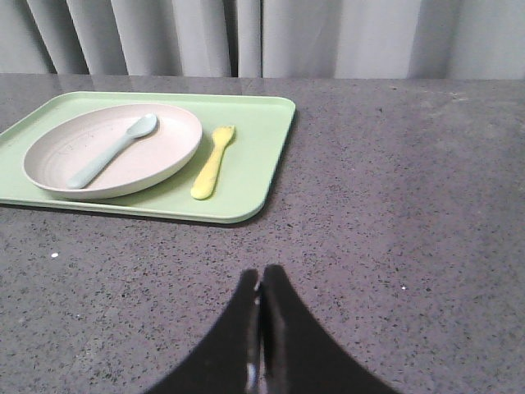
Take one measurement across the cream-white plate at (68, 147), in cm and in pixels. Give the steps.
True size ≈ 19.0 cm
Edges: (26, 173), (201, 130)
Size in pixels = √((201 − 26)² + (173 − 130)²) = 180 px
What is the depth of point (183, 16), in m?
0.652
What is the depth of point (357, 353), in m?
0.268
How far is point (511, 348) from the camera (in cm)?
26.2
